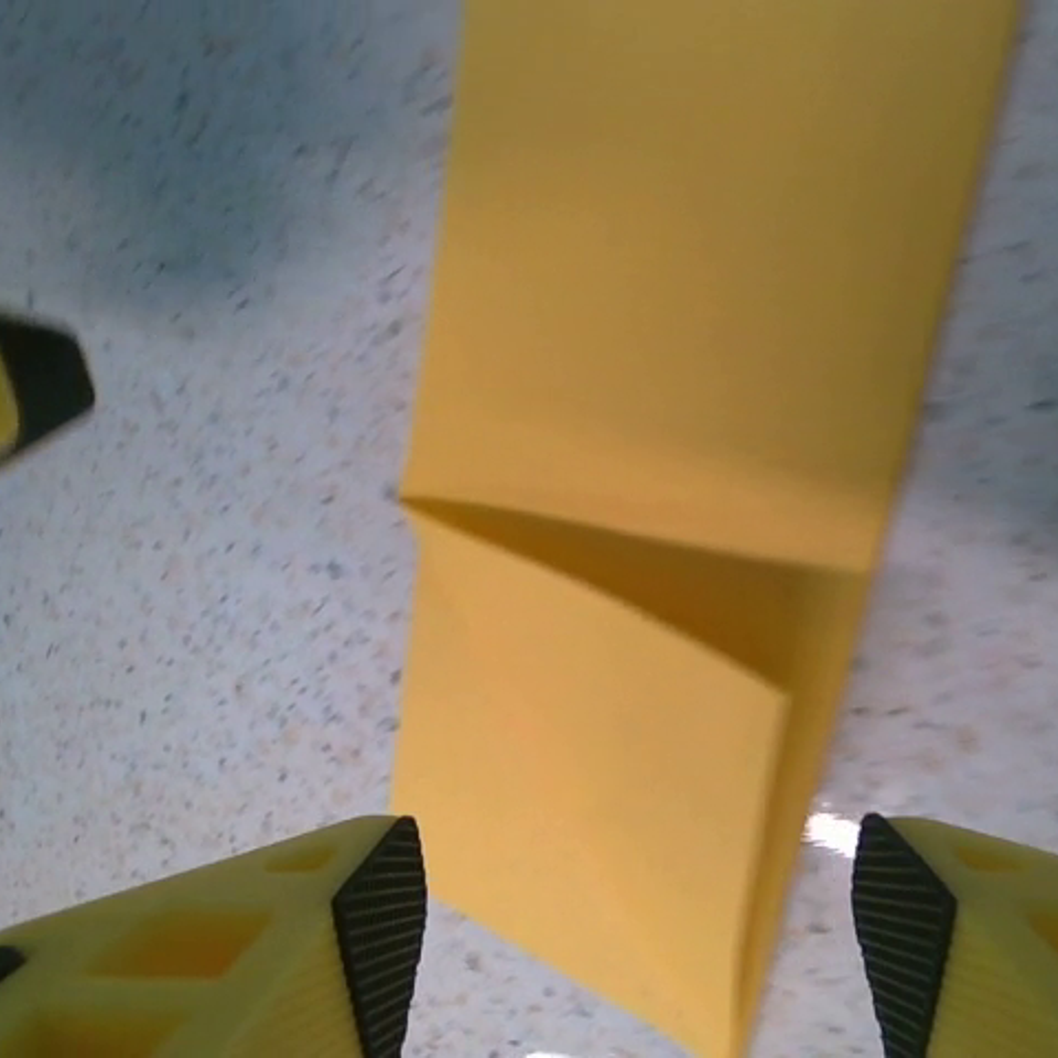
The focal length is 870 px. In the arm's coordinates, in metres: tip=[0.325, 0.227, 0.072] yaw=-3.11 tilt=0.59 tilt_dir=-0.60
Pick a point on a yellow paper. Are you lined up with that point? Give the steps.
Yellow paper: pixel (704, 197)
Going straight down, the gripper lands at: (812, 696)
Offset right in the image: about -0.018 m
Offset up in the image: about 0.086 m
Image right, in the arm's axes = (cos(yaw), sin(yaw)) = (cos(-3.11), sin(-3.11)) = (-1.000, -0.032)
Image up, in the arm's axes = (-sin(yaw), cos(yaw)) = (0.032, -1.000)
Move = offset right * image right + offset up * image up = -0.018 * (-1.000, -0.032) + 0.086 * (0.032, -1.000) = (0.021, -0.085) m
Target = tip + move = (0.325, 0.227) + (0.021, -0.085) = (0.346, 0.142) m
Distance to move = sqrt(0.021^2 + (-0.085)^2) = 0.088 m
Lined up (within 0.02 m)? 0.088 >= 0.02, so no
